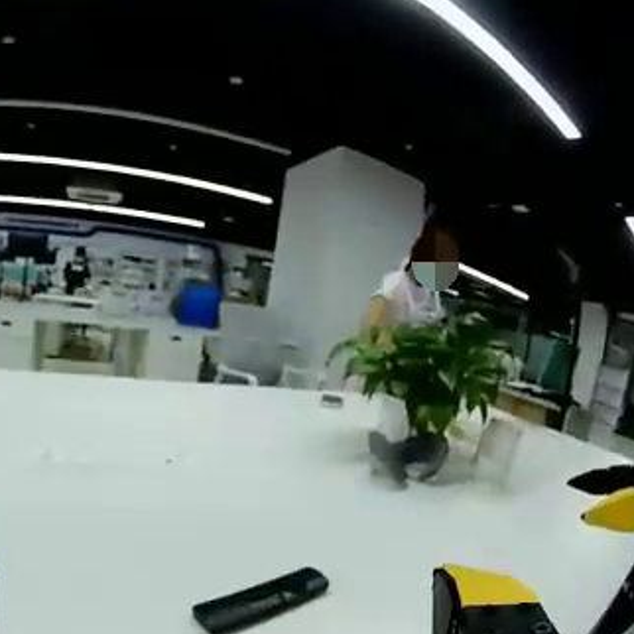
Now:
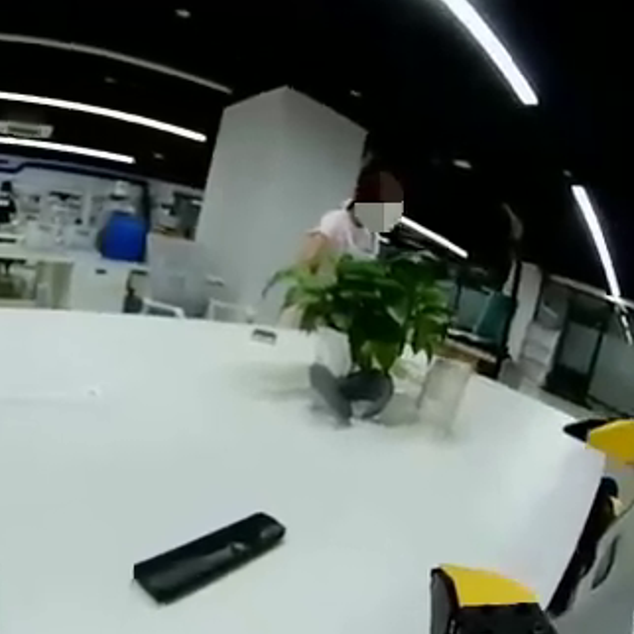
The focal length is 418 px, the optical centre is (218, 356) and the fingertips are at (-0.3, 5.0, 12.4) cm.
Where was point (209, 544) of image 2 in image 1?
[261, 592]
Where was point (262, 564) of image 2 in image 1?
[307, 611]
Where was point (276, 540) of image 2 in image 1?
[321, 591]
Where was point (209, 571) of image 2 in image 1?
[258, 615]
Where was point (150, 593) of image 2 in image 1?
[205, 629]
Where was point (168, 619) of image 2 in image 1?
out of view
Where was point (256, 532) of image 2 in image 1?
[303, 583]
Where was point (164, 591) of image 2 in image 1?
[217, 628]
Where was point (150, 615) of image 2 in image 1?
out of view
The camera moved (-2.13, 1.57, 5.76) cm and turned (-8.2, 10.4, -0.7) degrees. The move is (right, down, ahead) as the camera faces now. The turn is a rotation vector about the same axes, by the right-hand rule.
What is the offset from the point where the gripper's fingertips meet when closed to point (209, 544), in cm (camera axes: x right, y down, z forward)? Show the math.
Same point in image 1: (261, 592)
Lens distortion: too large to triangulate
Estimated depth ≈ 32.7 cm
Right of the camera ≈ -0.7 cm
Down from the camera ≈ 15.9 cm
Offset = (right, down, depth) - fingertips = (-0.7, 15.9, 32.7) - (-0.3, 5.0, 12.4) = (-0.4, 10.9, 20.3) cm
If I closed now, would that point be between the fingertips? no
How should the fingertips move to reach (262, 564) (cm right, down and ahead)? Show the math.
Same point in image 1: (307, 611)
Lens distortion: too large to triangulate
Estimated depth ≈ 33.3 cm
Right of the camera ≈ 3.9 cm
Down from the camera ≈ 18.3 cm
Offset = (right, down, depth) - fingertips = (3.9, 18.3, 33.3) - (-0.3, 5.0, 12.4) = (4.2, 13.3, 20.9) cm
If I closed now, would that point be between the fingertips? no
